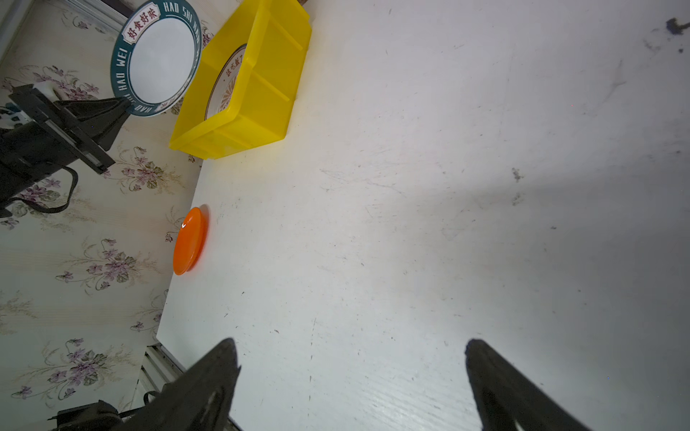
(1) wrist camera: gripper needs up or down to point at the yellow plastic bin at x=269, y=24?
Solution: up
(2) Is the yellow plastic bin to your left, gripper-wise? Write 1 for yes and 0 for no.
Solution: 1
(3) What distance along the pointing axis separates the jaws from the yellow plastic bin?
Solution: around 39.7cm
